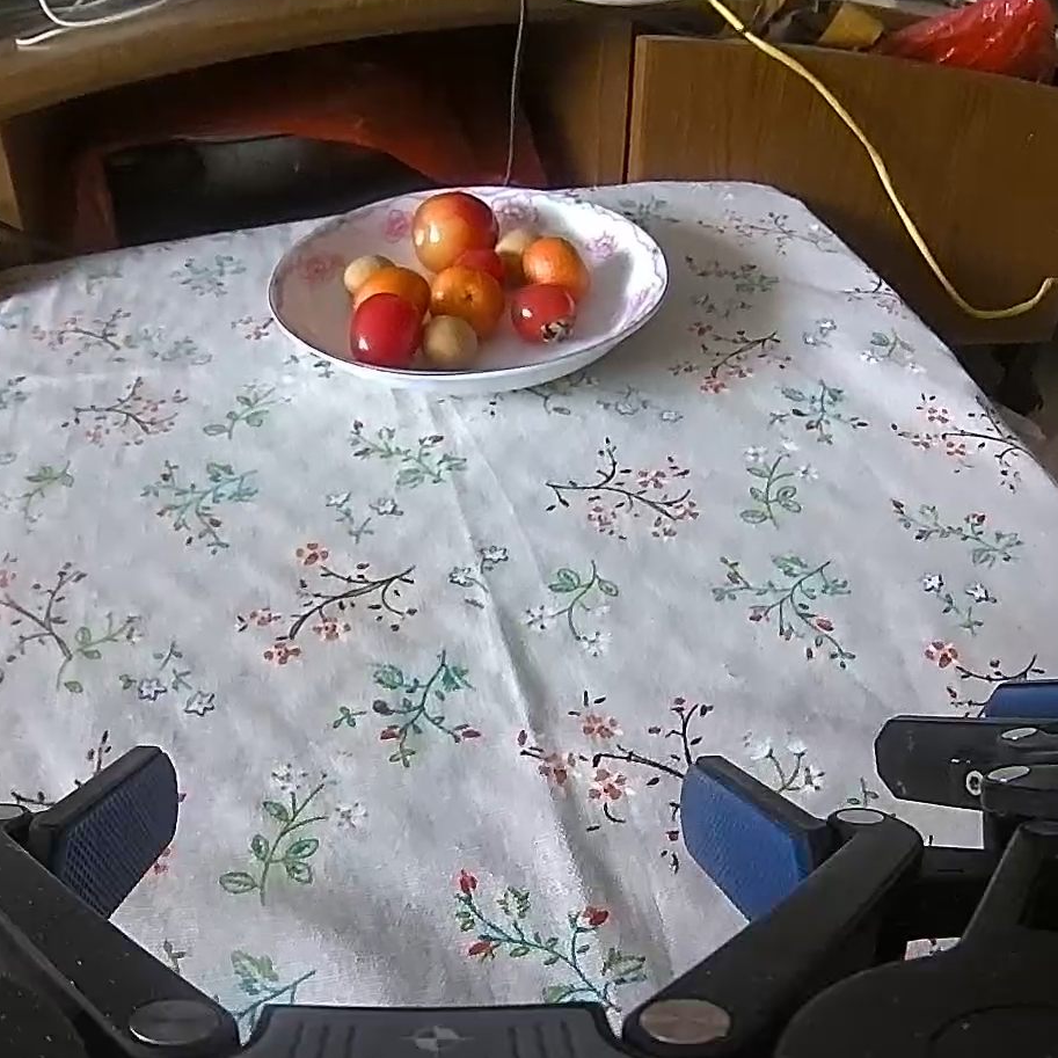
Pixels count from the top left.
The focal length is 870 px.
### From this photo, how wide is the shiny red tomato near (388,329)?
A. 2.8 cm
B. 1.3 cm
A

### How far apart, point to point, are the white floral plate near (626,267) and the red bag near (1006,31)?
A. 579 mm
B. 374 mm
B

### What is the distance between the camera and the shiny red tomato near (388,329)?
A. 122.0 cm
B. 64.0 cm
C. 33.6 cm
C

